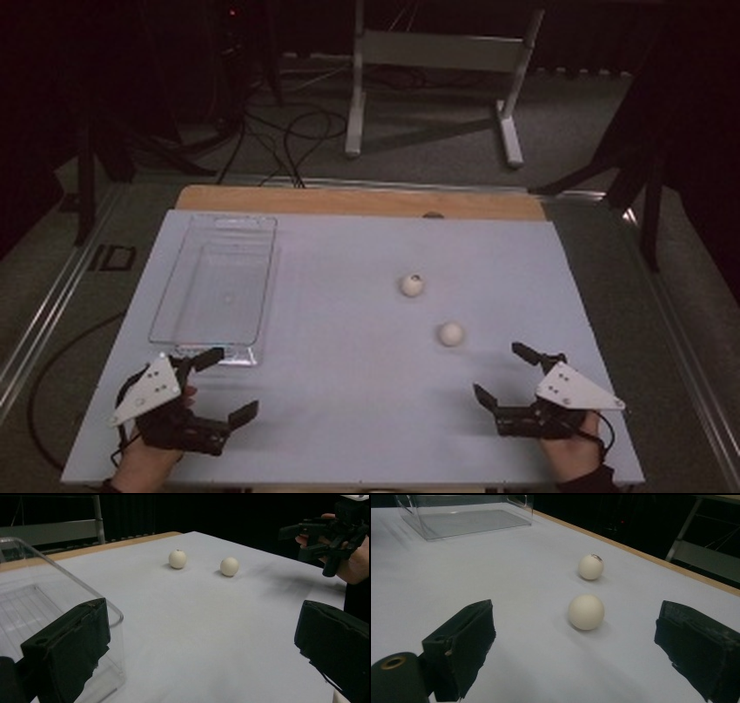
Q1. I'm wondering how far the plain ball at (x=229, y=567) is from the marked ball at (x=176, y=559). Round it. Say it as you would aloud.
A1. eleven centimetres

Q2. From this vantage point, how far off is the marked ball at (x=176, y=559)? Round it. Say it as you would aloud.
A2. forty centimetres

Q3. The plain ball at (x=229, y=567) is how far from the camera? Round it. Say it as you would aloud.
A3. forty centimetres

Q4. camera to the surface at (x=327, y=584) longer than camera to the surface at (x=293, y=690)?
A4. yes

